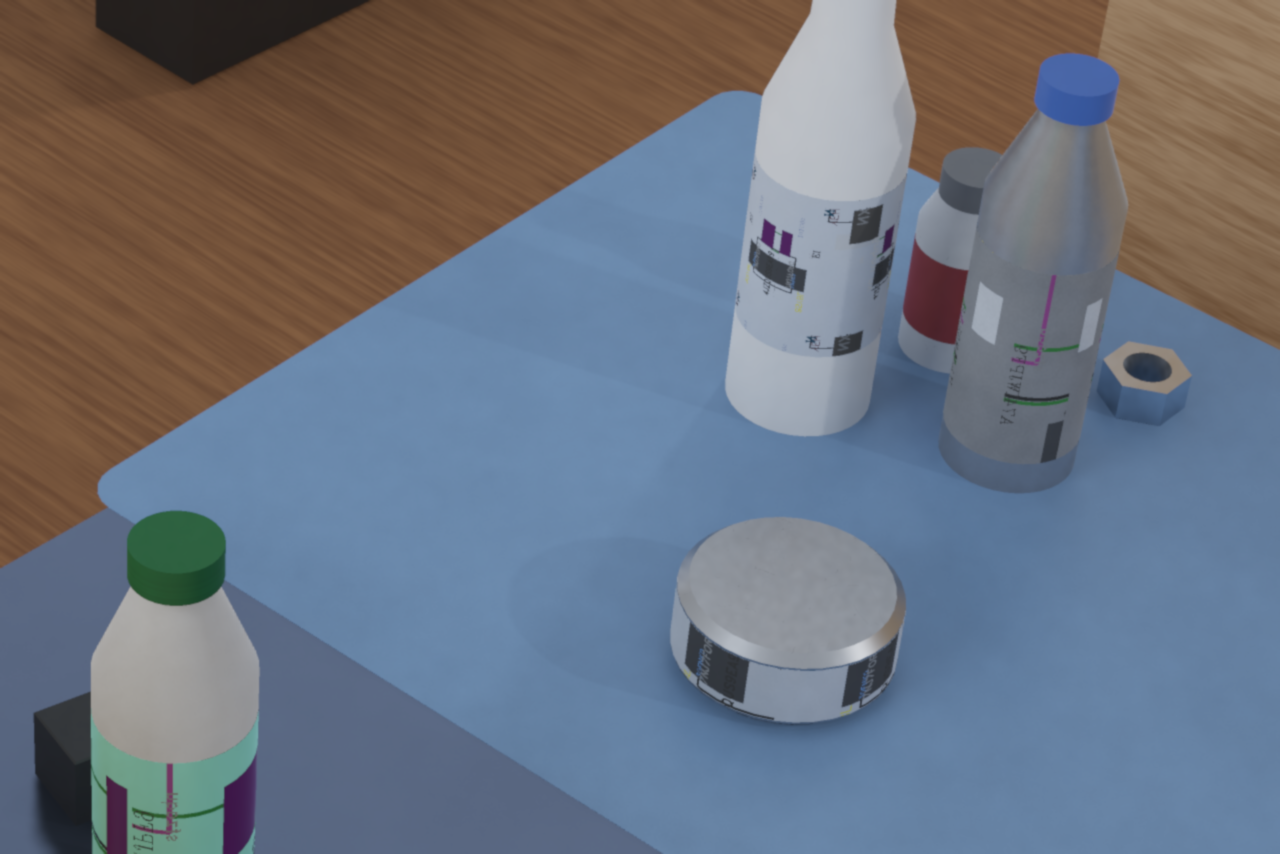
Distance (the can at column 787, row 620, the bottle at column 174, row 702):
0.9 ft
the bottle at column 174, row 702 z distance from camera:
3.5 ft
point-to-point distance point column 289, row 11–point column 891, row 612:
5.5 ft
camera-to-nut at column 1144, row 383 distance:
4.7 ft
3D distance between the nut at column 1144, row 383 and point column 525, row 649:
1.0 ft
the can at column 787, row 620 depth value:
4.1 ft
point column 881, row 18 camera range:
4.3 ft
